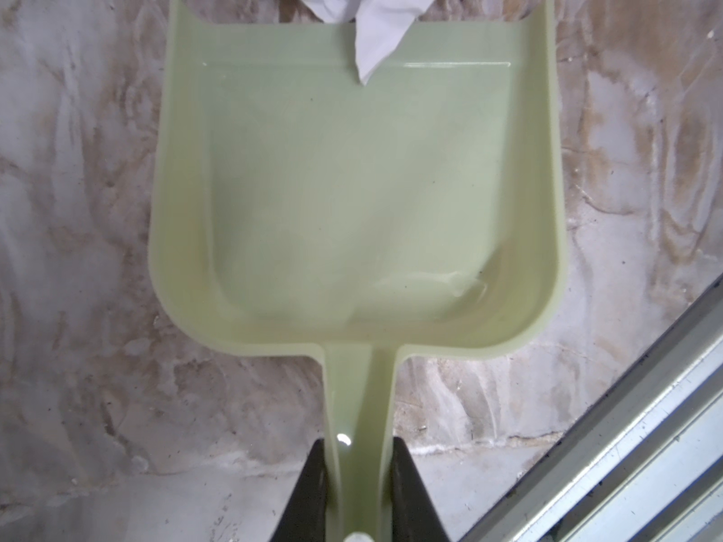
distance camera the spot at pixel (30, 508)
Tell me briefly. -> 14.2 centimetres or so.
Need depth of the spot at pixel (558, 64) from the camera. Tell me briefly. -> About 12.0 centimetres.
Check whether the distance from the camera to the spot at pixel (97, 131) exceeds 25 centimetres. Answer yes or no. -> No
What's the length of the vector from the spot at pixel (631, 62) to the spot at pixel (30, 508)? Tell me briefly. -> Looks like 32.4 centimetres.
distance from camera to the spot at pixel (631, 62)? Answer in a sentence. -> It's about 11.9 centimetres away.
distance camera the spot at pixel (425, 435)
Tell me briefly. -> 13.4 centimetres.
